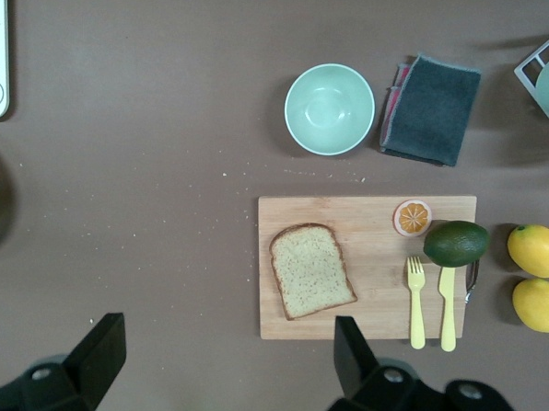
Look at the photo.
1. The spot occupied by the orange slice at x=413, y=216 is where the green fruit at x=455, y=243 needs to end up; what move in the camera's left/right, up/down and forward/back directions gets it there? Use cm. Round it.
Left by 4 cm, then up by 3 cm, then forward by 5 cm
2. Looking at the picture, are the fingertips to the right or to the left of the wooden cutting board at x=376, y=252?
Left
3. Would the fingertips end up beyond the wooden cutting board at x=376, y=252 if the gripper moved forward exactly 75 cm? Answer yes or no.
Yes
